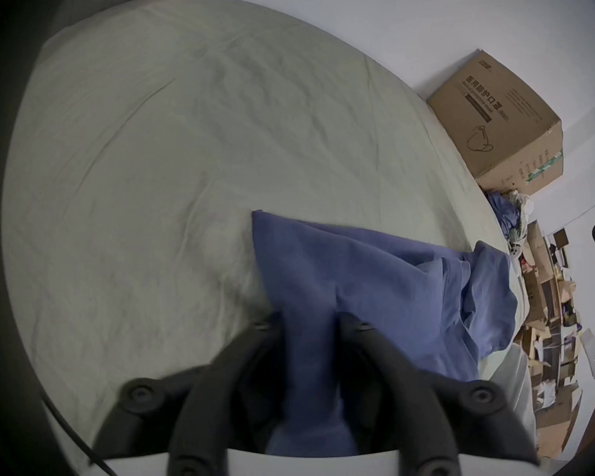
1. From pixel x=246, y=191, how far is pixel x=277, y=312?
A) 0.052 meters
B) 0.132 meters
C) 0.083 meters
C) 0.083 meters
2. Tell me the distance from the viewpoint to pixel x=277, y=312.
A) 0.052 meters
B) 0.112 meters
C) 0.024 meters
B) 0.112 meters
3. farther from camera: pixel x=271, y=94 than pixel x=157, y=88?
A) Yes
B) No
A) Yes
4. Is the distance from the camera to pixel x=246, y=191 greater than the distance to pixel x=287, y=82?
A) No
B) Yes
A) No
5. Which is closer to the camera if you compare pixel x=278, y=99 and pixel x=195, y=216?
A) pixel x=195, y=216
B) pixel x=278, y=99
A) pixel x=195, y=216
6. how far between pixel x=271, y=94 and pixel x=157, y=88
A) 0.072 meters
B) 0.126 meters
B) 0.126 meters
